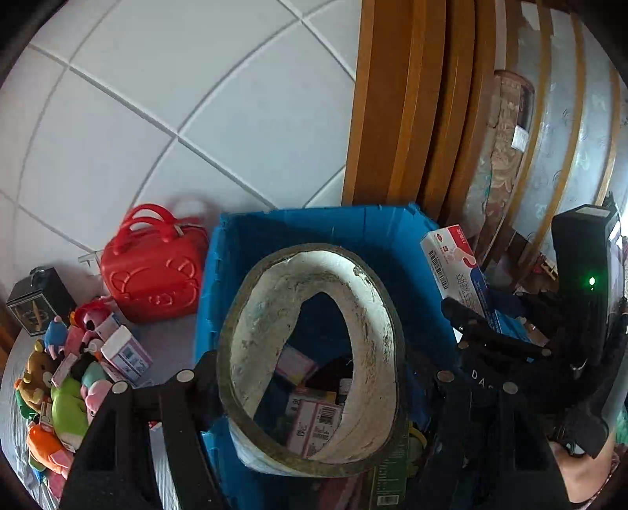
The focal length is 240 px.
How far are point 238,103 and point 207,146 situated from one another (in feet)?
0.420

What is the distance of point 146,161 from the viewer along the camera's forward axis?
0.445 m

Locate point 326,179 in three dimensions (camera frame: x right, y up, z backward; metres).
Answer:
(0.040, 0.251, -0.678)

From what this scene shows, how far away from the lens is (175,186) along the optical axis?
1.709ft

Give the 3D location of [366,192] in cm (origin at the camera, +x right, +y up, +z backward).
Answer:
(14.4, 19.7, -62.1)

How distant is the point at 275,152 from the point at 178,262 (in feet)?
1.188

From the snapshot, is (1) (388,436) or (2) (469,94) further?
(2) (469,94)

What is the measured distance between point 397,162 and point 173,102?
58.6 centimetres

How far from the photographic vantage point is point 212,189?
1.864 ft

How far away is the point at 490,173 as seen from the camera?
0.719m

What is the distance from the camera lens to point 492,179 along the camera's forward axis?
29.02 inches

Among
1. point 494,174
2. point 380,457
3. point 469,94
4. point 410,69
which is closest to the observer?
point 380,457

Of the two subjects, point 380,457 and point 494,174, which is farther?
point 494,174

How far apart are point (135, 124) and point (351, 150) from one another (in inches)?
21.60

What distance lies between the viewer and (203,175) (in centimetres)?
53.6

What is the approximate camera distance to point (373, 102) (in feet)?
1.506

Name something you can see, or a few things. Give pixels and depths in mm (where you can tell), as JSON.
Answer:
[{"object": "red bag", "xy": [155, 270], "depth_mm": 457}, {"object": "worn tape roll", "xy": [314, 353]}, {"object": "bin", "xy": [299, 234]}]

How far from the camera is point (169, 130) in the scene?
0.426m
